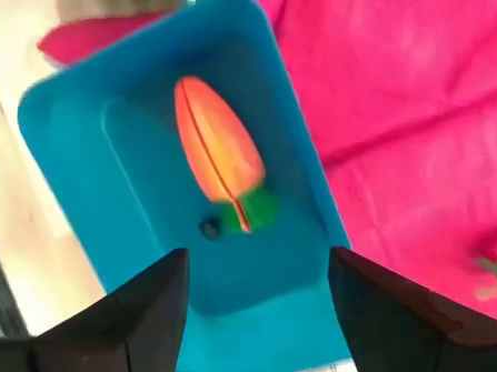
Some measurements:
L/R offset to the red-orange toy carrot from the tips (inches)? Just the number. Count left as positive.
0.6

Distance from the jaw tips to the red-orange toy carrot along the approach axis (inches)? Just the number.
3.7

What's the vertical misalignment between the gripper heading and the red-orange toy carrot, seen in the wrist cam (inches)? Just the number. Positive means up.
0.5

